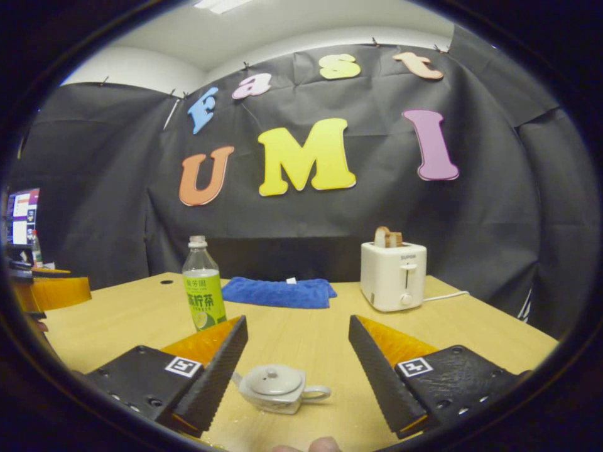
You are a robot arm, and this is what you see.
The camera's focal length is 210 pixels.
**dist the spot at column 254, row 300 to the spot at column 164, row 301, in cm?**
28.1

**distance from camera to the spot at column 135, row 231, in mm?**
913

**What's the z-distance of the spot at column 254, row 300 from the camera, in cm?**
51.7

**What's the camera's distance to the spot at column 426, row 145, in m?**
0.566

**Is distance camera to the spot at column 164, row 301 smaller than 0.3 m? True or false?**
false

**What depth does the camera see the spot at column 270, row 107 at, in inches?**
32.8

